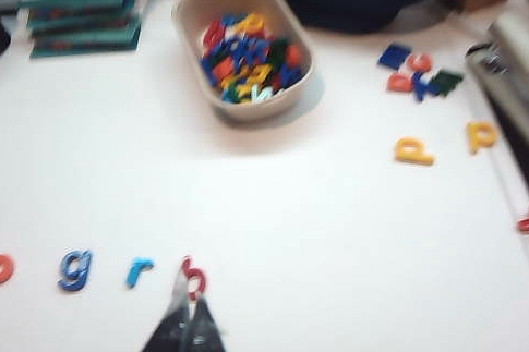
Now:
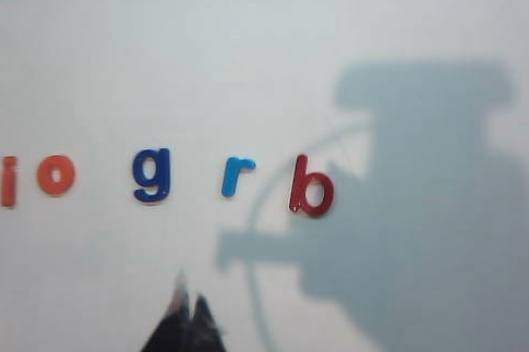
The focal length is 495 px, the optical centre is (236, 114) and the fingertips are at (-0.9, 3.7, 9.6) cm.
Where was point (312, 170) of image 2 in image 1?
[193, 266]
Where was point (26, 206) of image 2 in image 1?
out of view
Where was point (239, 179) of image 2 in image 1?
[140, 274]
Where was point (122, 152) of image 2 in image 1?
[53, 254]
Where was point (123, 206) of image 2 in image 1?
[50, 293]
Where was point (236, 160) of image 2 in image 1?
[139, 261]
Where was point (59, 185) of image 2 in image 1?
[0, 278]
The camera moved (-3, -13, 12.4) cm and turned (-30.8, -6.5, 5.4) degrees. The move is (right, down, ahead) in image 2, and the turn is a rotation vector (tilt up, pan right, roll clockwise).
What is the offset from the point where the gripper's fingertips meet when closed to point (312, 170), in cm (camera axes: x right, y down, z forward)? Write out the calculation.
Same point in image 1: (193, 266)
Lens distortion: small
With the camera's turn undone = (193, 266) rotated by (30.8, 6.5, -5.4) degrees = (252, -6)
Shift in y = -6 - 170 = -176 px
Pixels from centre = -6 - 114 = -120 px
Depth = (focal length * move down - pixels from centre * move ahead) / shift = (495 * (-13) - (-120) * 12.4) / (-176) = (-6435 - (-1488)) / (-176) = -4947 / (-176) = 28.1 cm
Right of the camera = (x - centre x) * depth / focal length = (312 - 236) * 28.1 / 495 = 4.3 cm
Down from the camera = (y - centre y) * depth / focal length = (170 - 114) * 28.1 / 495 = 3.2 cm
From the fingertips = (right, down, depth) - fingertips = (4.3, 3.2, 28.1) - (-0.9, 3.7, 9.6) = (5.2, -0.5, 18.5) cm
If I closed now, would that point be between the fingertips? no
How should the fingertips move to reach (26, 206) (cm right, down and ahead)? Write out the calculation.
Same point in image 1: out of view, so can't triangulate
Depth: about 32.5 cm
Right of the camera = (x - centre x) * depth / focal length = (26 - 236) * 32.5 / 495 = -13.8 cm
Down from the camera = (y - centre y) * depth / focal length = (206 - 114) * 32.5 / 495 = 6.0 cm
From the fingertips = (right, down, depth) - fingertips = (-13.8, 6.0, 32.5) - (-0.9, 3.7, 9.6) = (-12.9, 2.3, 22.9) cm
If I closed now, would that point be between the fingertips? no
